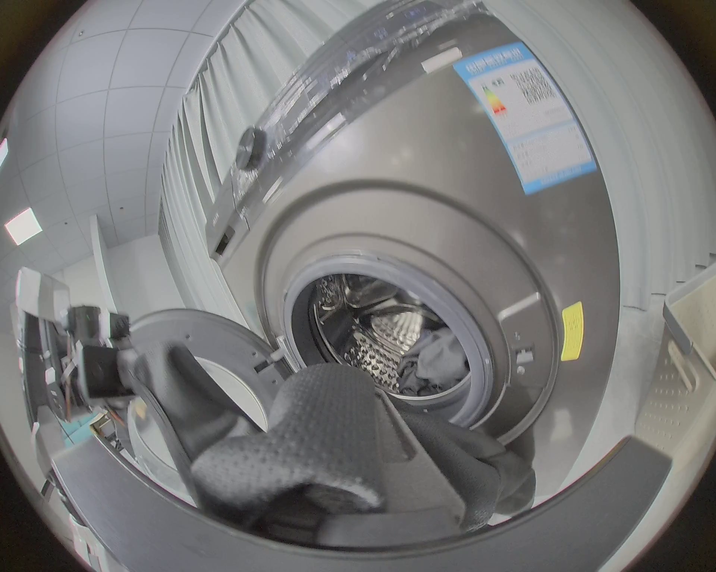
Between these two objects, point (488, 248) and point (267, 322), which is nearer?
point (488, 248)

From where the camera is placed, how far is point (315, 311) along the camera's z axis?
15.17 inches

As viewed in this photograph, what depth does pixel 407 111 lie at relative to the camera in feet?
0.388

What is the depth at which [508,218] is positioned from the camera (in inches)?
4.62

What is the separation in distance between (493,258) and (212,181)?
1.667m

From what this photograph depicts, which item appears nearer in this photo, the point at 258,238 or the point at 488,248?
the point at 488,248

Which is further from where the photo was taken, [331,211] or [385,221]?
[331,211]

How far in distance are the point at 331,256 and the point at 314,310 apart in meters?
0.191

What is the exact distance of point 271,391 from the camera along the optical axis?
33.5 centimetres

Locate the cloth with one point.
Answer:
(312, 425)

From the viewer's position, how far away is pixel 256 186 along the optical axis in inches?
8.77

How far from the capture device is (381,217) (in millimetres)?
175

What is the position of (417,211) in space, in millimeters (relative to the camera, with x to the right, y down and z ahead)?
(50, -63, 155)

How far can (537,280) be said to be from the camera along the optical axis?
0.121 m

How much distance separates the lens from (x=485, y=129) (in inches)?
3.89

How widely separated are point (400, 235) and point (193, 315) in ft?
1.244

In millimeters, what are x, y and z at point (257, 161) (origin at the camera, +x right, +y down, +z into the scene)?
(-127, -157, 201)

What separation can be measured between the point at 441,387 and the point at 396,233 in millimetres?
290
